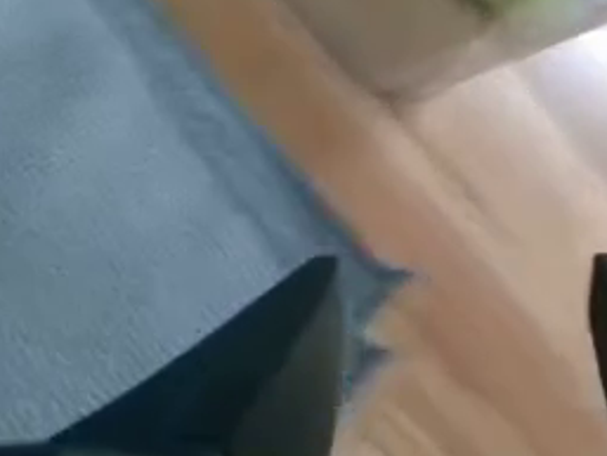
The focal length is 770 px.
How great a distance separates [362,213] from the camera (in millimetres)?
210

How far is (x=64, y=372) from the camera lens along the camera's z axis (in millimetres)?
174

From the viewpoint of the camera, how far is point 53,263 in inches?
6.95

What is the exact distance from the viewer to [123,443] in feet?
0.200

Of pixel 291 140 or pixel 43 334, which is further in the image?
pixel 291 140

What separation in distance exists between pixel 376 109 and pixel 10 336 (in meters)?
0.110

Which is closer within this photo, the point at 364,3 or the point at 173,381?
the point at 173,381

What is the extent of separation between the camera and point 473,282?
8.65 inches

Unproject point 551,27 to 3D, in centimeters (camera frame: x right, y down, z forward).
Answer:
(8.6, -6.9, 25.2)

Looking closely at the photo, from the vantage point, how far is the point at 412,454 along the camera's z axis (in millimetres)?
202

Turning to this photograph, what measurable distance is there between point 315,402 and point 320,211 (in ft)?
0.393

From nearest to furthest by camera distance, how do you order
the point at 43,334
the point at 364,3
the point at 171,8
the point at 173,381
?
the point at 173,381 → the point at 43,334 → the point at 171,8 → the point at 364,3

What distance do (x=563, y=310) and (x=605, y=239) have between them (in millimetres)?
32

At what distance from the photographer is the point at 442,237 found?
0.218 metres

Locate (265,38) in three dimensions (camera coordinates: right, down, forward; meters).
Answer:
(-0.010, -0.051, 0.207)

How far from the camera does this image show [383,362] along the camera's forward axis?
204 millimetres

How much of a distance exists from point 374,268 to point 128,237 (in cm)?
6.4

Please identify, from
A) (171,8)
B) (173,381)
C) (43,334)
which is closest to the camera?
(173,381)

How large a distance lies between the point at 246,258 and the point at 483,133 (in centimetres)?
8.6

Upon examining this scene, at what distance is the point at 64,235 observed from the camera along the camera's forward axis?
0.585ft

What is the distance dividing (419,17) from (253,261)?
0.094m

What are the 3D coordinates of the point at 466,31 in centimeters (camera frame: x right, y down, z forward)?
(5.2, -6.2, 23.6)

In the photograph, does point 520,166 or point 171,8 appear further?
point 520,166
